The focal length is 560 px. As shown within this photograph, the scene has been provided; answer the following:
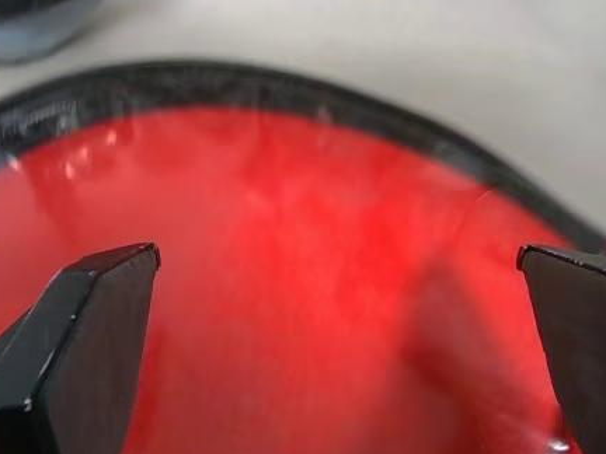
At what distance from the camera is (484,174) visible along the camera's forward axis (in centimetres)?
16.5

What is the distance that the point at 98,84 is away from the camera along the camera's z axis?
0.162 meters

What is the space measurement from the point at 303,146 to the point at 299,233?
3.8 centimetres

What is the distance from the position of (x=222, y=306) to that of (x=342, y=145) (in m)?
0.073

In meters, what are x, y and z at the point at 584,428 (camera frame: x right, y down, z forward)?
(0.041, 0.030, 0.082)

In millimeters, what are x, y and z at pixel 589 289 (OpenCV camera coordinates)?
(43, 9, 82)

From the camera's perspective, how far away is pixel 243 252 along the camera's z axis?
0.135 m

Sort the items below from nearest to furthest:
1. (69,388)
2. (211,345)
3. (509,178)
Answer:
1. (69,388)
2. (211,345)
3. (509,178)

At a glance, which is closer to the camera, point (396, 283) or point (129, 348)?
point (129, 348)

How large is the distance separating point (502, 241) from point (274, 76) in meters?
0.091

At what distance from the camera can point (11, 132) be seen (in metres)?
0.147

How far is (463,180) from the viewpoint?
16.2 centimetres

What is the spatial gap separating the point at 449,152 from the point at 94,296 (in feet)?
0.410

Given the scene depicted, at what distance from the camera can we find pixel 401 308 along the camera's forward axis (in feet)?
0.421

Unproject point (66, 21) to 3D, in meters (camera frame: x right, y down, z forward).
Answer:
(-0.081, -0.070, 0.185)

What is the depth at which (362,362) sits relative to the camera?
0.123 meters

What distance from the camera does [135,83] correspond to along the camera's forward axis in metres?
0.169

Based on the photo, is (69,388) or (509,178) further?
(509,178)

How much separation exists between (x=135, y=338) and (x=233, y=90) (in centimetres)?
11.0

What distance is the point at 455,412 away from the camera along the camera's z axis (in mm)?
119

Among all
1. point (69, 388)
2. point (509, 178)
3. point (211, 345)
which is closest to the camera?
point (69, 388)

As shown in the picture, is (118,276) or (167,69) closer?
(118,276)

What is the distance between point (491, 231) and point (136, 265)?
0.316 feet
